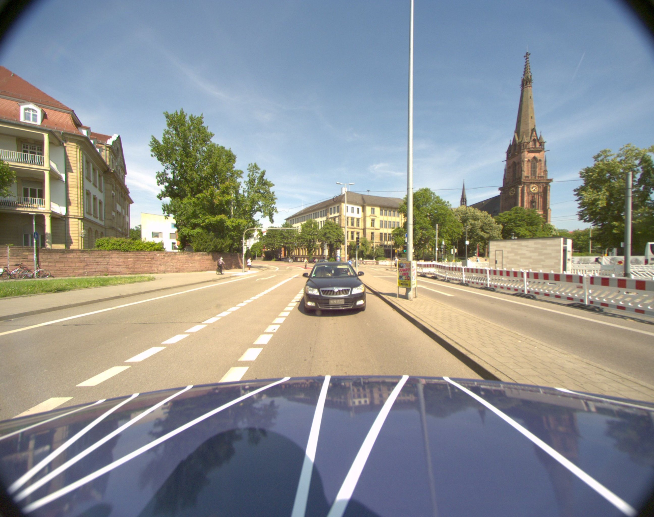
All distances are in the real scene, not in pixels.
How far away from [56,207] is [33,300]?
82.1 feet

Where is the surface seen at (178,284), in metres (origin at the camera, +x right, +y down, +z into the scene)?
(-9.73, 1.53, 14.88)

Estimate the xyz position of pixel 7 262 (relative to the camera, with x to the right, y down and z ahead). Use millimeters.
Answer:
(-22154, 131, 15846)

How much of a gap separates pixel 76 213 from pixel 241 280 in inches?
966

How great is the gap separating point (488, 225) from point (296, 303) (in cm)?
7021

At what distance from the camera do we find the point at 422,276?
64.6ft

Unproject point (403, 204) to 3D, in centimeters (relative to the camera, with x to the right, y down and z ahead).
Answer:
(2187, -1637, 6703)

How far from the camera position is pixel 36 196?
27.9 m

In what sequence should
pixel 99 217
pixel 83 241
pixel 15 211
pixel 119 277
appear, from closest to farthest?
pixel 119 277, pixel 15 211, pixel 83 241, pixel 99 217

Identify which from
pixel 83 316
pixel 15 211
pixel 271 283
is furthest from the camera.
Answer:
pixel 15 211

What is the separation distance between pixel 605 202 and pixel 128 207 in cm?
9581

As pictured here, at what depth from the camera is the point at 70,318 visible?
7.11 m

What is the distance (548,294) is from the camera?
34.5 ft

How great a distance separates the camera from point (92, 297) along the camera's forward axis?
998 centimetres

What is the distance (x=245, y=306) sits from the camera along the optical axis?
8.48 metres

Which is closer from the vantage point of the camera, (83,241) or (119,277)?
(119,277)

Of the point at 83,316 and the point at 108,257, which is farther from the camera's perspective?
the point at 108,257

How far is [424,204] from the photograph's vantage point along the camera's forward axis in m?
63.6

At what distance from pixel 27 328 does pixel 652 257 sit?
42665 mm

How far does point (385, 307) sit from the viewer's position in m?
7.55

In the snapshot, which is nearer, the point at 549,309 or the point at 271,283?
the point at 549,309

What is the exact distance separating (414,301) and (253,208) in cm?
2894

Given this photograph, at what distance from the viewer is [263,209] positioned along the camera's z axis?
32.6 m
